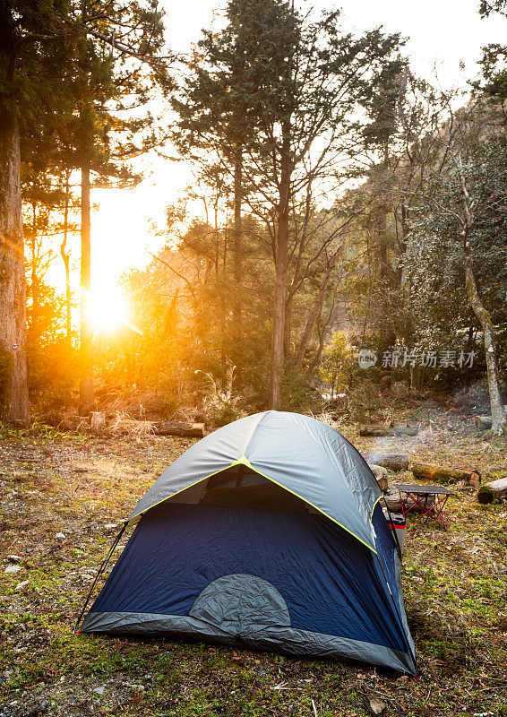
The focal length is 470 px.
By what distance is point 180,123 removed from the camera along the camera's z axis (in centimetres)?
1279

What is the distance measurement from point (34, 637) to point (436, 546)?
12.6 ft

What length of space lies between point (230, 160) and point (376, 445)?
8941mm

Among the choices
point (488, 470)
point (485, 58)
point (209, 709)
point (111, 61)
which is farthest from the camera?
point (485, 58)

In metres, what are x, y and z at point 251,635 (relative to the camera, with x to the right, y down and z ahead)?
(-0.01, 1.78, 3.03)

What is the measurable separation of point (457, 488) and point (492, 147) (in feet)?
30.1

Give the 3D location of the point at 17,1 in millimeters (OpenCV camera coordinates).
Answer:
(-4011, -6066, 8023)

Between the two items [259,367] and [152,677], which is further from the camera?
[259,367]

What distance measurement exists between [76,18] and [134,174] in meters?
5.64

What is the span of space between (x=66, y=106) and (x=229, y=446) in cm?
944

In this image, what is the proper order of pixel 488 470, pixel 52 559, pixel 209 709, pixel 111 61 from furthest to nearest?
pixel 111 61
pixel 488 470
pixel 52 559
pixel 209 709

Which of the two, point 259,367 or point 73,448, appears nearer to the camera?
point 73,448

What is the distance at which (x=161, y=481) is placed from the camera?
3.69 metres

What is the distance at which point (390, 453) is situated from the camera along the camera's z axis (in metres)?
8.76

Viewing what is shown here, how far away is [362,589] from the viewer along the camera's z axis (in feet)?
10.2

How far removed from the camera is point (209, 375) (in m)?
13.1

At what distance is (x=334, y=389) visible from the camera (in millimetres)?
18312

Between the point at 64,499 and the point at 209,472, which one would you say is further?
the point at 64,499

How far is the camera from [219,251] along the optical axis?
1773 cm

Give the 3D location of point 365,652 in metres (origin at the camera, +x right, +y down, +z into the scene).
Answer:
(0.69, 1.81, 2.91)

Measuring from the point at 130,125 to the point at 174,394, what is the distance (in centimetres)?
755

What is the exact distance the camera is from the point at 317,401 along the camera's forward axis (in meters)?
15.1

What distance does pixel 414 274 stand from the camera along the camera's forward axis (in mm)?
14641
